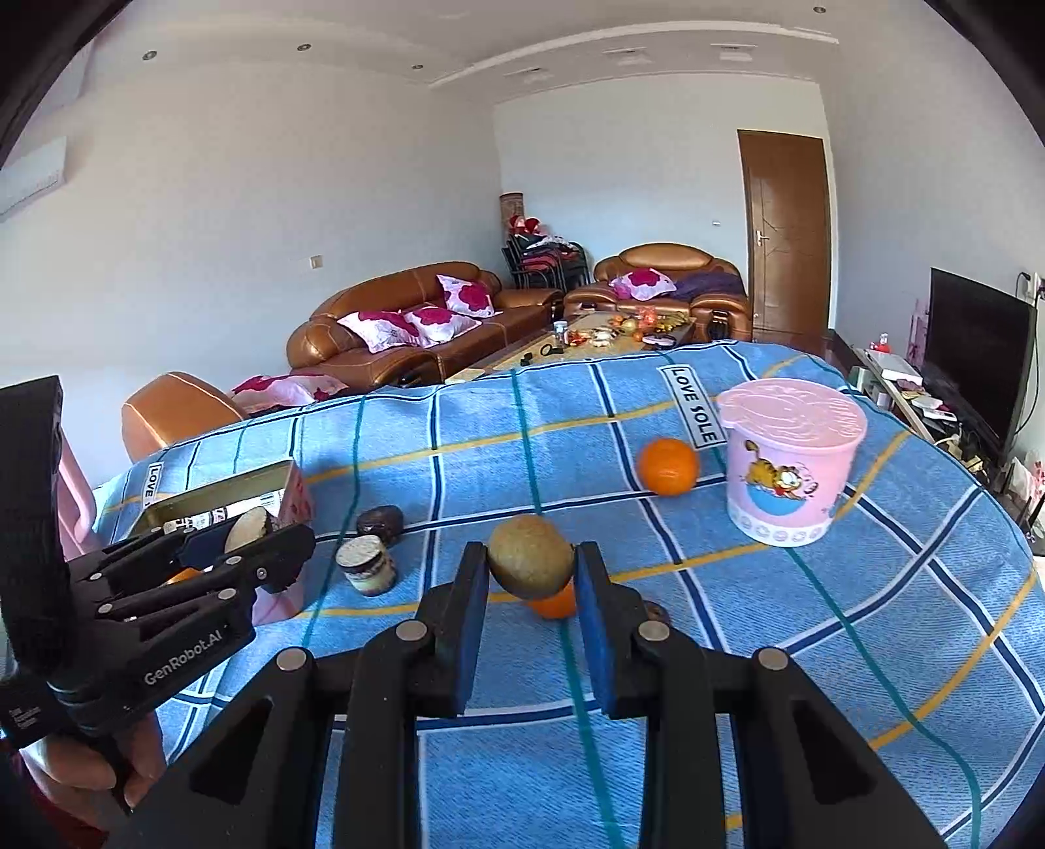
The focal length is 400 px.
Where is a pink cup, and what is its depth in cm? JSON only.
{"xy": [796, 434], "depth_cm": 19.1}
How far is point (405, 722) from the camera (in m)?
0.053
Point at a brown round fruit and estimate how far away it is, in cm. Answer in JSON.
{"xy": [531, 558], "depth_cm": 11.1}
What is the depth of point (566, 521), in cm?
27.7
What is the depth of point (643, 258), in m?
3.244
